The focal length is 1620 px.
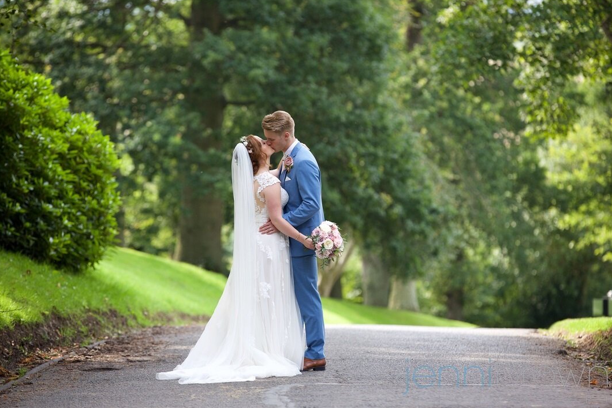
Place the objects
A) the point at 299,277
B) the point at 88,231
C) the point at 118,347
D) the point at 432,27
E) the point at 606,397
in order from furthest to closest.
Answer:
1. the point at 432,27
2. the point at 88,231
3. the point at 118,347
4. the point at 299,277
5. the point at 606,397

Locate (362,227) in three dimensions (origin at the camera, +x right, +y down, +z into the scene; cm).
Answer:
(181, 74, 5215)

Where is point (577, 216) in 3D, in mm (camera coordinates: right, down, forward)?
(10410, 487, 62084)

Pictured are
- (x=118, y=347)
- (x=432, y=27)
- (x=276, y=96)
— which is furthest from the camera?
(x=432, y=27)

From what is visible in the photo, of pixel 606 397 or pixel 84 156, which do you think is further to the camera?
pixel 84 156

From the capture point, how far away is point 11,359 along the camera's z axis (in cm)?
1720

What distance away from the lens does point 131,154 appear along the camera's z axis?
44.1 meters

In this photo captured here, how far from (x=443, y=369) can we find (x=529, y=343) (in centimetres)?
623

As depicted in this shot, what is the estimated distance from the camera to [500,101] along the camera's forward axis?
6321 cm

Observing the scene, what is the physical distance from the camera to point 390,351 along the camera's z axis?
19.3 meters

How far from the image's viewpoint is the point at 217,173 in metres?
44.7

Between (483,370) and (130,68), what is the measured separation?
31.6 metres

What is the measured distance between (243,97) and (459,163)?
1659 cm

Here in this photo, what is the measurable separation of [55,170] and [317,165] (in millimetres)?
8490

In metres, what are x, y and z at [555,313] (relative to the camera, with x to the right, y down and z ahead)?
(11.22, 4.91, 72.96)

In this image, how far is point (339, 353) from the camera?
61.3 feet

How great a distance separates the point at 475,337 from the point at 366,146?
24.6 metres

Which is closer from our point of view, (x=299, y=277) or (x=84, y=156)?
(x=299, y=277)

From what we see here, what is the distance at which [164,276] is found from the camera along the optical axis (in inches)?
1662

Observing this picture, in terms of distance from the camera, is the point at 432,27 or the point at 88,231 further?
the point at 432,27

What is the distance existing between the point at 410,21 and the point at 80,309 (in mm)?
43601

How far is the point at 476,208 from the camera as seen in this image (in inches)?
2498

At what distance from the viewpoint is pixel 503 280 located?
77.9 metres
